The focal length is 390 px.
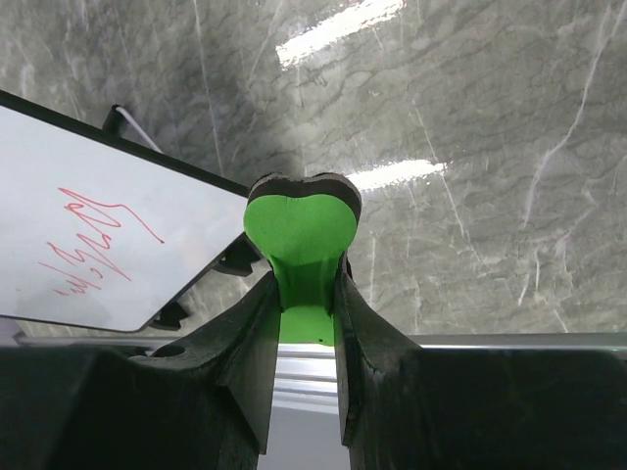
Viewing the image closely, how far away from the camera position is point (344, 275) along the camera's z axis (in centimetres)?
13.5

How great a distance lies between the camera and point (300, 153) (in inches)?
10.41

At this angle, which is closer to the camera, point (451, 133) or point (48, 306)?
point (451, 133)

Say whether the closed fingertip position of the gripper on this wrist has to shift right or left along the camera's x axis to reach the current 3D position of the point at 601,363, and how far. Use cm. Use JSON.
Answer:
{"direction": "right", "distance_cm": 2.9}

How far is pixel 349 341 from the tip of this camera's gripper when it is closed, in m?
0.065

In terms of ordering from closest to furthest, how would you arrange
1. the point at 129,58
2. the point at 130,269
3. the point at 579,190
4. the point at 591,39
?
the point at 591,39 < the point at 579,190 < the point at 129,58 < the point at 130,269

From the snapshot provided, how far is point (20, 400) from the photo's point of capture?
0.031m

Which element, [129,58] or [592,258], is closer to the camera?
[592,258]

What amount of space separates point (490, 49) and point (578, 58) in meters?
0.039

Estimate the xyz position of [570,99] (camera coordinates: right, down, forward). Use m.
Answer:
(0.121, -0.065, 0.185)

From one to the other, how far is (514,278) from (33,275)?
0.369m

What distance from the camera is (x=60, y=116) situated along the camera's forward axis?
192 millimetres

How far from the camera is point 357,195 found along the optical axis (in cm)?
12.3

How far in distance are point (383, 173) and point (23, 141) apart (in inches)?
7.91

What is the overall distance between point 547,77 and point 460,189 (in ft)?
0.233

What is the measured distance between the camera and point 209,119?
285 mm

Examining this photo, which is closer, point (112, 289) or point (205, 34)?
point (205, 34)

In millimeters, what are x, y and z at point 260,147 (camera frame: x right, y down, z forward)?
(-44, -62, 277)

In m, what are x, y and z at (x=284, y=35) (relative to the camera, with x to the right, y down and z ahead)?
(-0.022, -0.120, 0.231)

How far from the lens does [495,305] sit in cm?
25.4

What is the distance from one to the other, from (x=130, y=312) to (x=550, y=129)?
0.397 metres

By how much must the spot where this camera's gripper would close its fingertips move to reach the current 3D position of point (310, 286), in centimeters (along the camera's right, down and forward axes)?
(0.1, 0.0, -1.5)

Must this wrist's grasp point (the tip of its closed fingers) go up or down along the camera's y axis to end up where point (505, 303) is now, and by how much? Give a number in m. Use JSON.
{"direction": "down", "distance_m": 0.027}

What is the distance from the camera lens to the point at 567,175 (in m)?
0.200

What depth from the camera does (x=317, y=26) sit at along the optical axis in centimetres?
22.0

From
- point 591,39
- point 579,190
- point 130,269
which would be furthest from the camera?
point 130,269

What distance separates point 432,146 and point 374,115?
39mm
